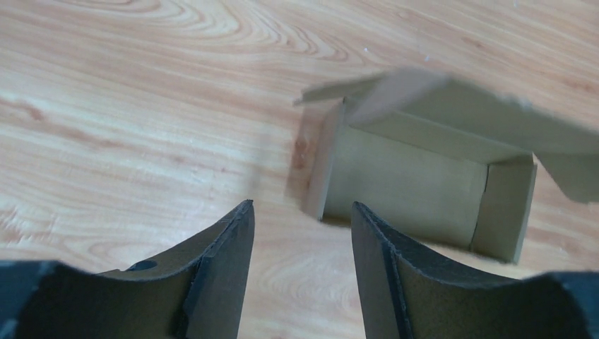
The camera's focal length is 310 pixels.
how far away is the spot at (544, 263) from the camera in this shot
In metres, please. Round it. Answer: 0.32
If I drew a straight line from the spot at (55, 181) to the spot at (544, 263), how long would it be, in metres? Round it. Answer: 0.47
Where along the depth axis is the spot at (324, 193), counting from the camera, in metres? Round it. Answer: 0.23
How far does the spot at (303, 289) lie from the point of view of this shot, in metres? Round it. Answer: 0.27
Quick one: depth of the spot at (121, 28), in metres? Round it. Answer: 0.25
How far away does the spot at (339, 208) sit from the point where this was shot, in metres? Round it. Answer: 0.28
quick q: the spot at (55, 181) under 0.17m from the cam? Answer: no
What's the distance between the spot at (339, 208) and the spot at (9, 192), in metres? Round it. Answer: 0.26
